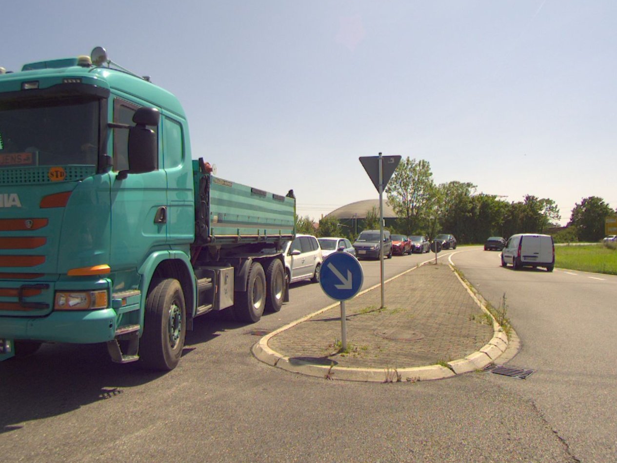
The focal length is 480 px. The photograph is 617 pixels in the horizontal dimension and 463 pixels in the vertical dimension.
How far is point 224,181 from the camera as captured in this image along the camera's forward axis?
7.35 m

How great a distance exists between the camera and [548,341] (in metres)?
7.29

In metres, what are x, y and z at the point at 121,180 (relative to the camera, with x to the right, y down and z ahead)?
(-1.91, -0.50, 4.76)

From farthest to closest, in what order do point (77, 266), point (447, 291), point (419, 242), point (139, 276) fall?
point (419, 242), point (447, 291), point (139, 276), point (77, 266)

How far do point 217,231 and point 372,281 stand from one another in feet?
31.3

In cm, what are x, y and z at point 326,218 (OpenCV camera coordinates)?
(191, -139, 5351)

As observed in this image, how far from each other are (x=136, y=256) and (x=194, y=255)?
2.05 m

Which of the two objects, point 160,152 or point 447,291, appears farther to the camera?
point 447,291

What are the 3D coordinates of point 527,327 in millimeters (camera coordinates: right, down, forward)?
(3689, 1567, 8452)

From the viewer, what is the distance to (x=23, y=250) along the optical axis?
4.40m

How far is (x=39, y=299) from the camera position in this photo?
4.31 metres

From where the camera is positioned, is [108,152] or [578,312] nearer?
[108,152]

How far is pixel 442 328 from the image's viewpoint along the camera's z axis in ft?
24.7

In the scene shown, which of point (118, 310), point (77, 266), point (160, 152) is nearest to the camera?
point (77, 266)

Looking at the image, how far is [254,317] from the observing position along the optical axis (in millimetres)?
8725

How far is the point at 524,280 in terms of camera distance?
55.2 ft

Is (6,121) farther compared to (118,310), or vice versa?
(6,121)

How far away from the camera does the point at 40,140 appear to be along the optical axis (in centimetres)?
631

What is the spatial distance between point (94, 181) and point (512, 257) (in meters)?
24.3

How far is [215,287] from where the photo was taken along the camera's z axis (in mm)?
7276

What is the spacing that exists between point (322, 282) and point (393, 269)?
15.1 meters

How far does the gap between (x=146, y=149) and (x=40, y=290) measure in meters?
1.65

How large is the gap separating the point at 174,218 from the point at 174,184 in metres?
0.40
